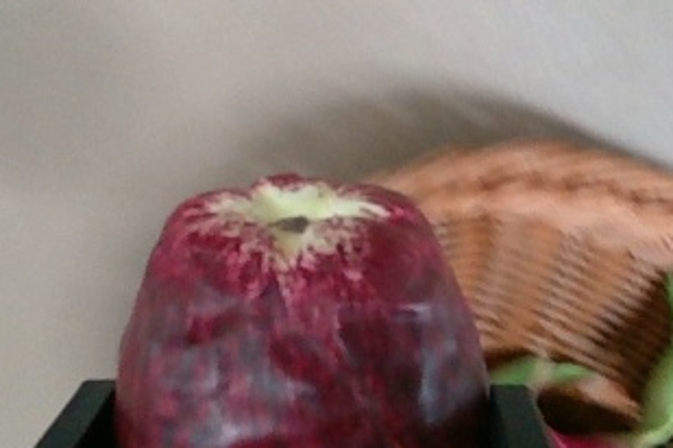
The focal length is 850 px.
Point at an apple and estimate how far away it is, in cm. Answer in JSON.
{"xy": [303, 388], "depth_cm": 12.5}
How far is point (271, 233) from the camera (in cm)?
13.5
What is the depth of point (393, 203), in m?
0.149
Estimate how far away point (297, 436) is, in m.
0.124
